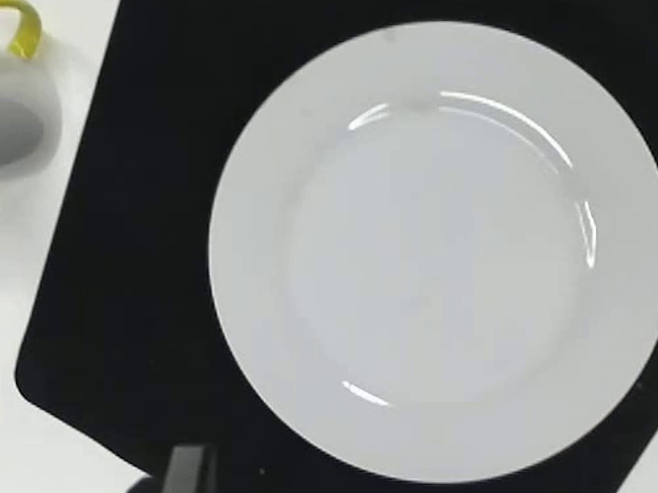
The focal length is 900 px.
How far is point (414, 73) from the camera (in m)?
0.452
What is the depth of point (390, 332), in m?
0.503
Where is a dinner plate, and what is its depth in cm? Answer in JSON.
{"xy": [439, 252], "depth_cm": 48.1}
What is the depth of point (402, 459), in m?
0.509
